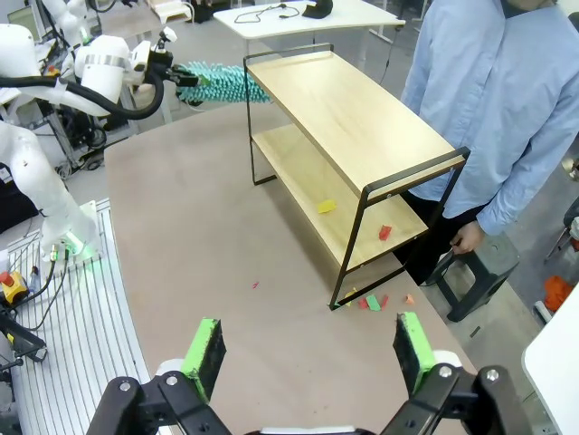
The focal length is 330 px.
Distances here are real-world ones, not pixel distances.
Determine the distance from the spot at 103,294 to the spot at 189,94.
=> 23.7 inches
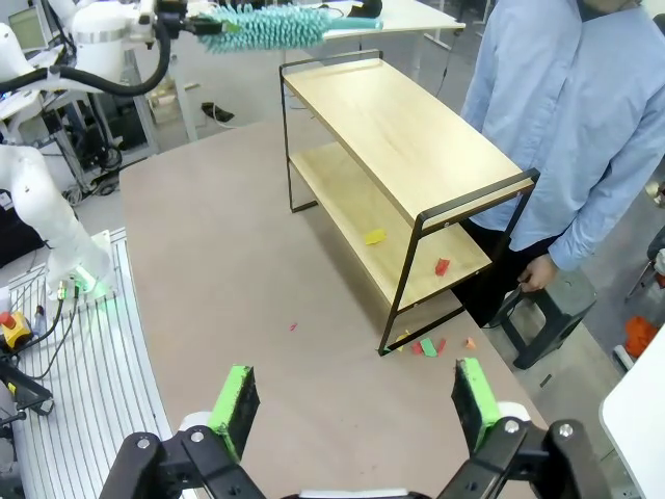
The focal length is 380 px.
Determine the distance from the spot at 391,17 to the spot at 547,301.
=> 66.4 inches
